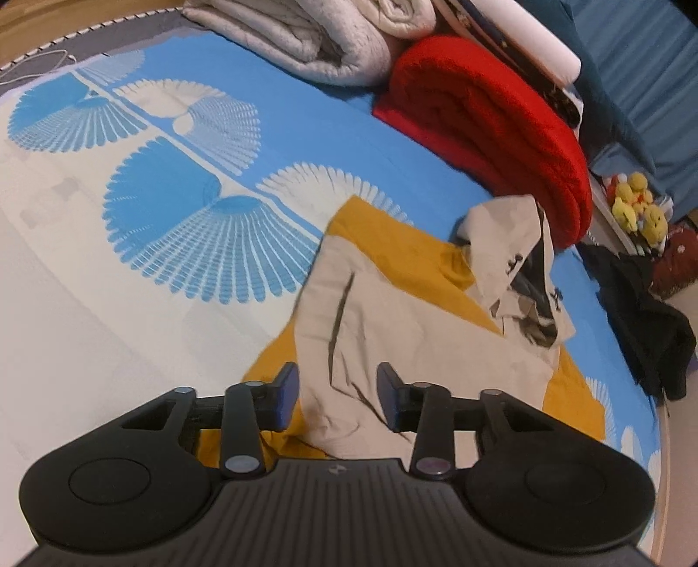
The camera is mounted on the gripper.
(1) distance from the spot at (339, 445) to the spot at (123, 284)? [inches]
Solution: 9.2 inches.
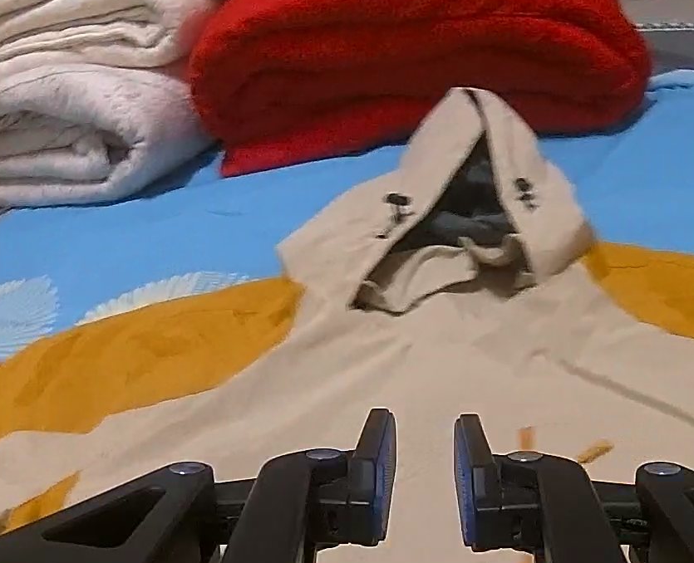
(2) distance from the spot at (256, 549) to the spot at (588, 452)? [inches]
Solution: 12.0 inches.
